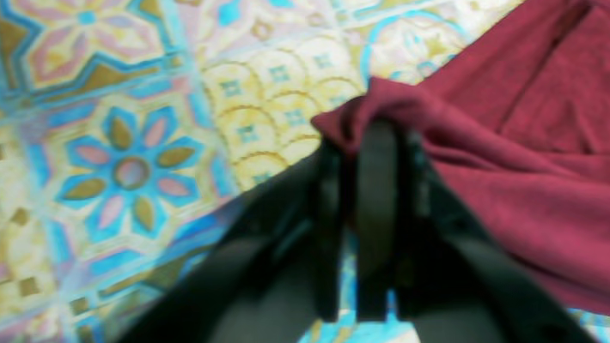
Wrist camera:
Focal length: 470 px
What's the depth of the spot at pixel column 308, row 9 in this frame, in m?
0.299 m or so.

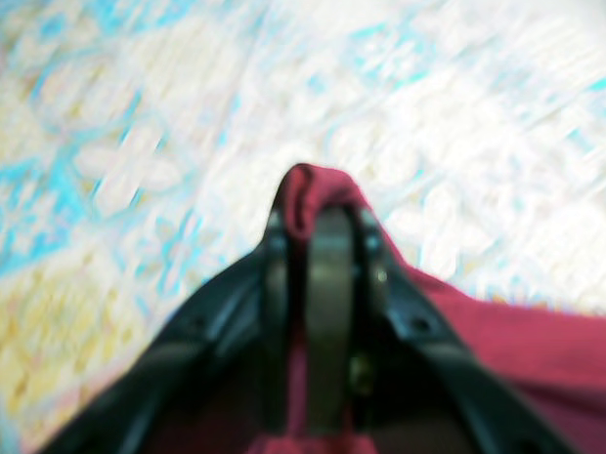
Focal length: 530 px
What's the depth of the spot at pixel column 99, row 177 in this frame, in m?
0.414 m or so.

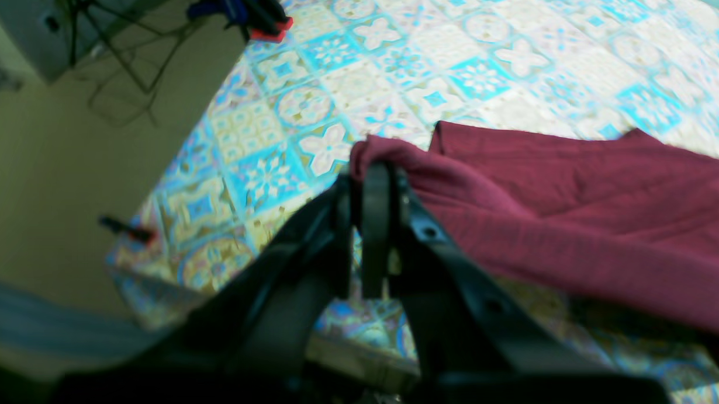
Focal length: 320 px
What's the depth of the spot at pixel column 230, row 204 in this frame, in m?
0.392 m or so.

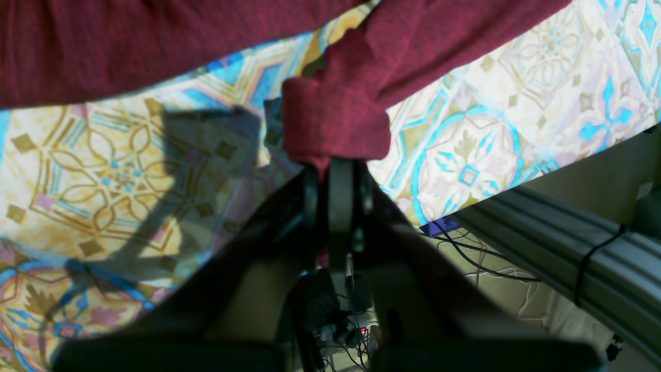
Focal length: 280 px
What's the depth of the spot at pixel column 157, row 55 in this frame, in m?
0.107 m or so.

